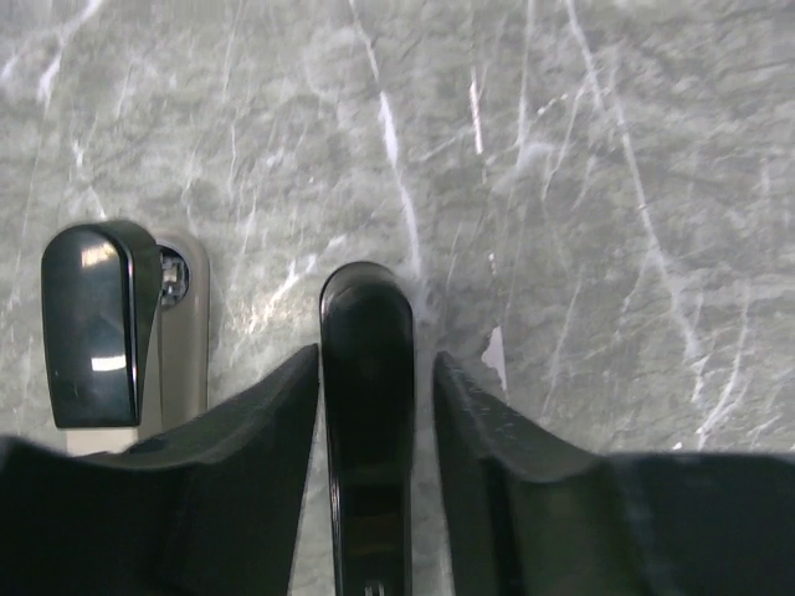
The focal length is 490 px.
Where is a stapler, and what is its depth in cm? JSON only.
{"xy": [367, 312], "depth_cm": 14.2}
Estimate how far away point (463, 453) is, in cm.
8.2
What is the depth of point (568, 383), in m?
0.218
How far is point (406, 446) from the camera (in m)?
0.152
